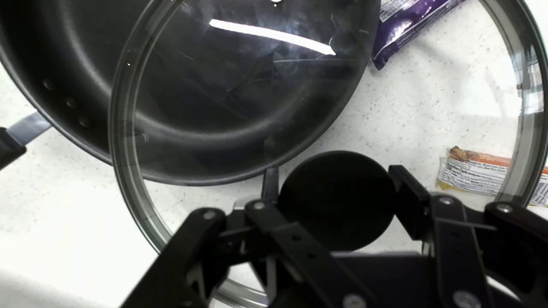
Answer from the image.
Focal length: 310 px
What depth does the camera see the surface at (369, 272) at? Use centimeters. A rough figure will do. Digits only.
9
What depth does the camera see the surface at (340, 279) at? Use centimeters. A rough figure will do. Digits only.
8
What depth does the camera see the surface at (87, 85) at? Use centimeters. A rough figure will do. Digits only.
28
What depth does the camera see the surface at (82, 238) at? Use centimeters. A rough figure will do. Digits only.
36
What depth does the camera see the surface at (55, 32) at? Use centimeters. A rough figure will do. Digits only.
26
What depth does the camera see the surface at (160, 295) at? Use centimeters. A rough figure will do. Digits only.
8
